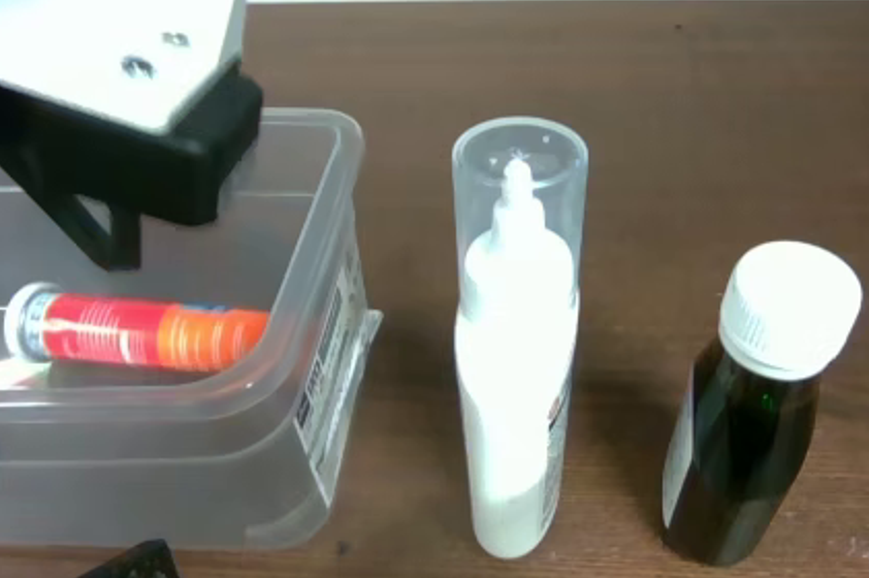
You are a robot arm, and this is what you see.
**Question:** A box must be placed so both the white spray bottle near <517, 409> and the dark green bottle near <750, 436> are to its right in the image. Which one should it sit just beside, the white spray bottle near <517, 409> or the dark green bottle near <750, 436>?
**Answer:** the white spray bottle

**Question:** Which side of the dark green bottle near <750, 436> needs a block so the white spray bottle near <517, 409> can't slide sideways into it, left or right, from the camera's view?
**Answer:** left

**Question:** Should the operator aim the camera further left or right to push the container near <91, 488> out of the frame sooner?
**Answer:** right

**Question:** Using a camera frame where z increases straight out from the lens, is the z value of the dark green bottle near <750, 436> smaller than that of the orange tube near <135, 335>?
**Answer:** yes

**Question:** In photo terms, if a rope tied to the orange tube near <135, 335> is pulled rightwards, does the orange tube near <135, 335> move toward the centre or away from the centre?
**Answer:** toward the centre

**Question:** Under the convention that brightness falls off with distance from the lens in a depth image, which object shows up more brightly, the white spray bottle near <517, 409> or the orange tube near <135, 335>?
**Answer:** the white spray bottle

